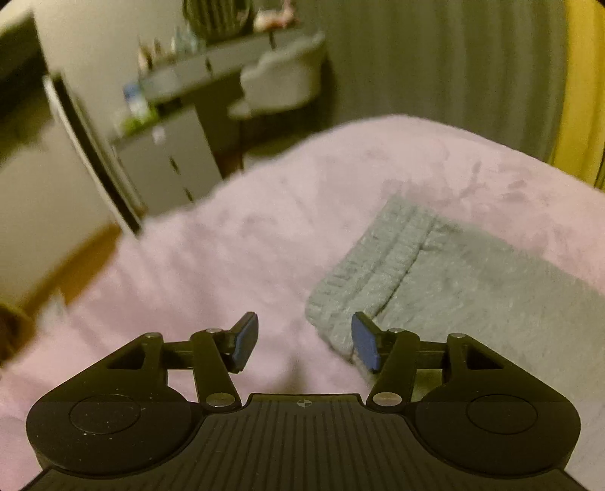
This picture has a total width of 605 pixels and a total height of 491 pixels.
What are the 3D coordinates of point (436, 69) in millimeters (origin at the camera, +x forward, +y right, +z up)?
(863, 537, 726)

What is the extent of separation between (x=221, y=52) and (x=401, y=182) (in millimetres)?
1186

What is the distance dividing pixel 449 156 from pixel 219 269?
413 mm

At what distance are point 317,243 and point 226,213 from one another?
0.512 ft

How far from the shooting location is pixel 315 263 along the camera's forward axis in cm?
30.5

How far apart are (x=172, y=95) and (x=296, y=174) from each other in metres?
0.998

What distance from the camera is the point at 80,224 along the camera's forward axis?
123.6cm

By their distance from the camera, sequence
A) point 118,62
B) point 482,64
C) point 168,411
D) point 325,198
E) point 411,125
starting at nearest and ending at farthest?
point 168,411, point 325,198, point 411,125, point 482,64, point 118,62

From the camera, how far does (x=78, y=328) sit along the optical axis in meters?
0.273

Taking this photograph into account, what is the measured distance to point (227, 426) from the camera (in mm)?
51

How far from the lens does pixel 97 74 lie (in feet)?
2.919

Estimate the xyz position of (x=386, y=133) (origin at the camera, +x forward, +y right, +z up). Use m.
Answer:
(0.508, 0.165, 0.232)

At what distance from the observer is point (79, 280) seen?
3.911 feet

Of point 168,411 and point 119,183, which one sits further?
point 119,183

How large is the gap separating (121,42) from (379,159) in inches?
55.65

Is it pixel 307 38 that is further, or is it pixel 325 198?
pixel 307 38

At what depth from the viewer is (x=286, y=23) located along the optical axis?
1153 mm

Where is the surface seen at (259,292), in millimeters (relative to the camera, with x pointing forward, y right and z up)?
(290, -46, -45)

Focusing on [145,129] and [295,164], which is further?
[145,129]

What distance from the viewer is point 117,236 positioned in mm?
1356

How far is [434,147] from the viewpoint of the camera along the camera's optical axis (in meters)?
0.445

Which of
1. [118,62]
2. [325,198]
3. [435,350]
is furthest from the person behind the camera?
[118,62]

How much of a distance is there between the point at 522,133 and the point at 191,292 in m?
1.159
